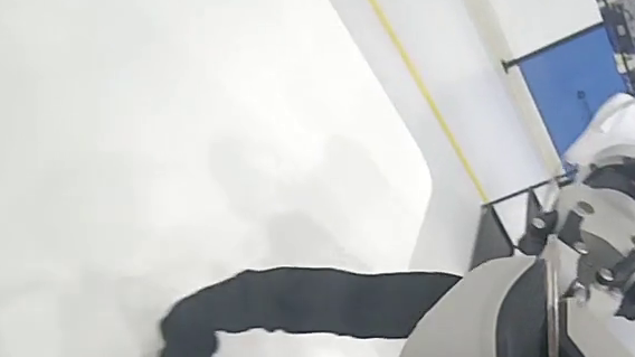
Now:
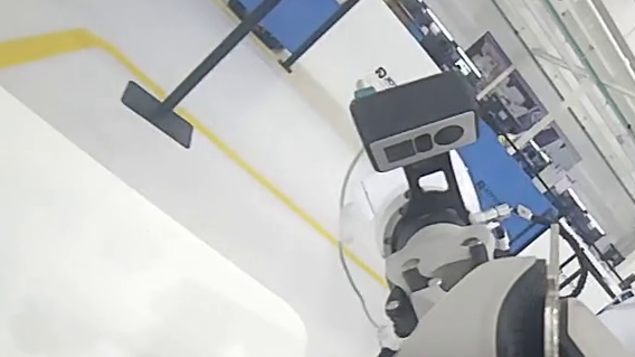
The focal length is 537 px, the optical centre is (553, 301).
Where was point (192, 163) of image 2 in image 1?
out of view
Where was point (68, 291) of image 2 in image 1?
[266, 79]
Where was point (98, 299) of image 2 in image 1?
[286, 95]
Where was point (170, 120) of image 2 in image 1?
out of view
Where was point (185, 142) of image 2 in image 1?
out of view
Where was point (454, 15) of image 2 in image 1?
out of view
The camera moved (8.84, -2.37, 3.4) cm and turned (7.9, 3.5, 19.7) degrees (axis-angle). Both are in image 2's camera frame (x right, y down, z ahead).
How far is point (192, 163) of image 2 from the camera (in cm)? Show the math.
Match in image 1: out of view, so can't triangulate
Estimated depth ≈ 221.9 cm
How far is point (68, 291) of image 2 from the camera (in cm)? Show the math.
Match in image 1: (266, 79)
Lens distortion: too large to triangulate
Estimated depth ≈ 44.7 cm
